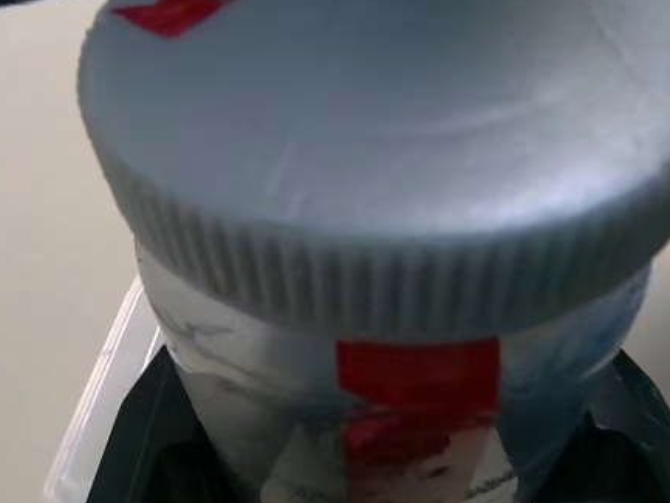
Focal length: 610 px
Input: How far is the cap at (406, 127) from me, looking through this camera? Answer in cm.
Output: 5.2 centimetres.
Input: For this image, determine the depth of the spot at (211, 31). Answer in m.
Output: 0.061 metres.
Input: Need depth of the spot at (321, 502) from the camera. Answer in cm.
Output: 7.7 centimetres.
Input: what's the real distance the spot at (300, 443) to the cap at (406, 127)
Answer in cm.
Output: 3.8 centimetres.
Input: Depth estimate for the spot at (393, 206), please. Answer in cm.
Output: 4.7 centimetres.
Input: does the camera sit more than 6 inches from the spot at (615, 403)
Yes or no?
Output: No.
